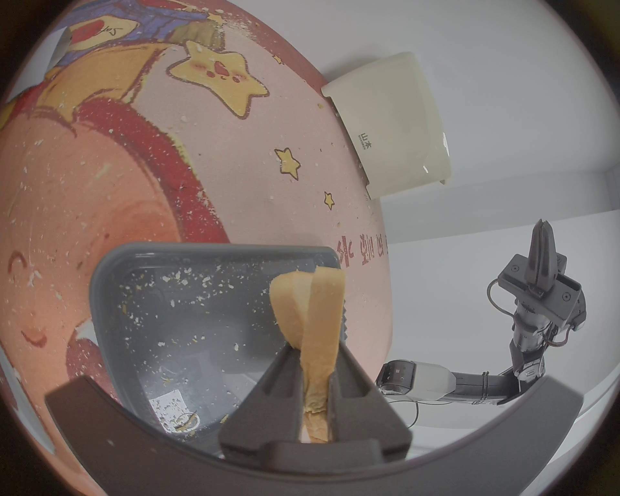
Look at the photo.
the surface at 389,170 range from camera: 260mm
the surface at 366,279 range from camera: 247mm
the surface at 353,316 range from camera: 201mm
